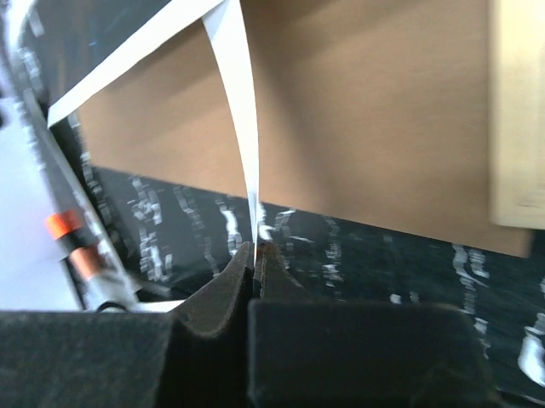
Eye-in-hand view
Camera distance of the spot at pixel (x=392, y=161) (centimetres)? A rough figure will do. Along the camera's viewing axis, the spot at pixel (x=392, y=161) is 18 centimetres out.
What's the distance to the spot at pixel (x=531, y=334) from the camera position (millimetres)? From the viewpoint of this photo, the spot at pixel (x=531, y=334) is 167 millimetres away.
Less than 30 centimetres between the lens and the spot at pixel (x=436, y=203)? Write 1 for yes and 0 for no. 1
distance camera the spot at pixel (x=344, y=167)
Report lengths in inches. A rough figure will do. From where the picture was taken, the spot at pixel (x=344, y=167) is about 8 inches away.
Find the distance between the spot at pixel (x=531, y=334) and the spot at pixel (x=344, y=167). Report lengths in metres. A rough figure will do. The distance of the spot at pixel (x=531, y=334) from the spot at pixel (x=344, y=167) is about 0.12 metres.
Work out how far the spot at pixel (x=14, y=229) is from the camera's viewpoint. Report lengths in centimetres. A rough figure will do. The spot at pixel (x=14, y=229) sits 52 centimetres from the camera.
